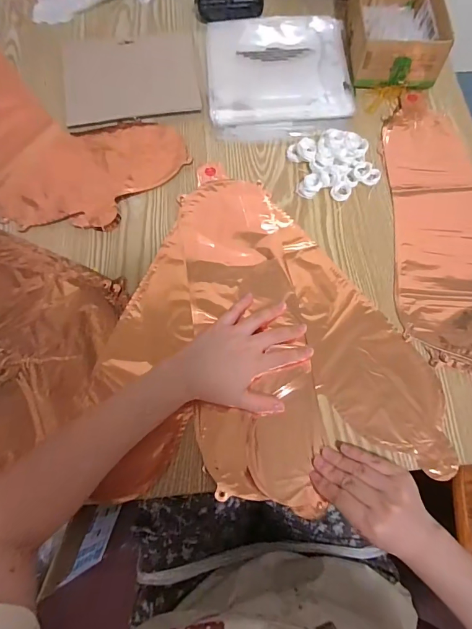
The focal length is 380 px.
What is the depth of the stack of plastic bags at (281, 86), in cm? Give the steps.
Edges: (206, 78), (350, 78)
True span ~ 22.1 cm
Span in the image = 350 - 206 = 144 px
Distance from the camera = focal length * true span / span in the image = 380 * 22.1 / 144 = 58.3 cm
